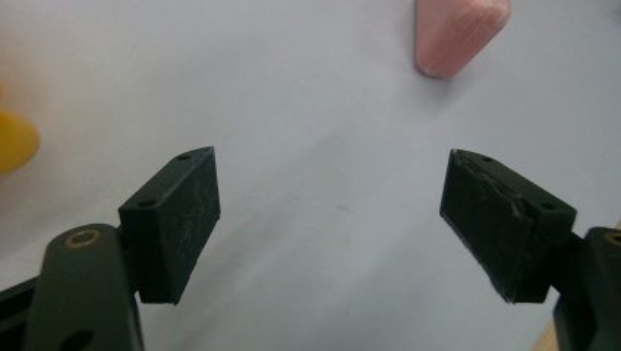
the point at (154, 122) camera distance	15.5 centimetres
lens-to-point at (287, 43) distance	19.1 centimetres
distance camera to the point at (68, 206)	13.4 centimetres
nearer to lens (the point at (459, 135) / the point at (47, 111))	The point at (47, 111)
